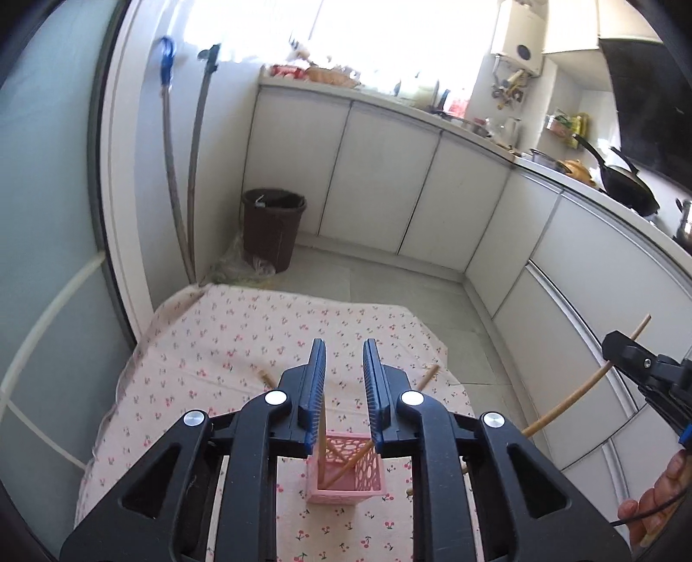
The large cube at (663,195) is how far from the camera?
Large cube not found

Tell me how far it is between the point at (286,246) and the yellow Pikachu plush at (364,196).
Not in this picture

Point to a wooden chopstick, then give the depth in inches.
(321,454), 9.5in

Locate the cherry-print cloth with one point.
(242,337)

